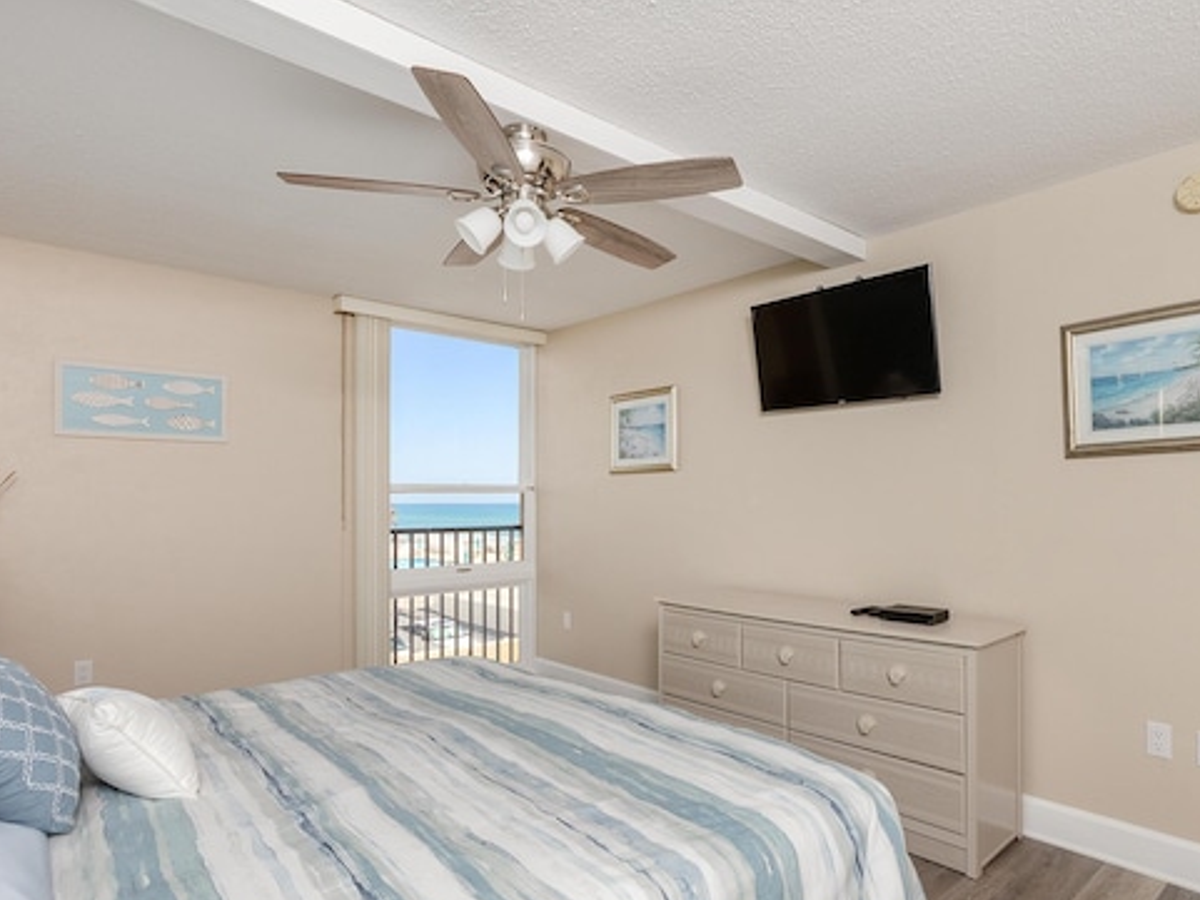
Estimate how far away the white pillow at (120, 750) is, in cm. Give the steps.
Endpoints: (57, 698), (195, 797)
Physical size ~ 36.2 cm
Apparent size = sqrt((195 - 57)**2 + (797 - 698)**2) = 170 px
Focal length ~ 720 px
Depth = focal length * physical size / apparent size = 720 * 36.2 / 170 = 153.3 cm
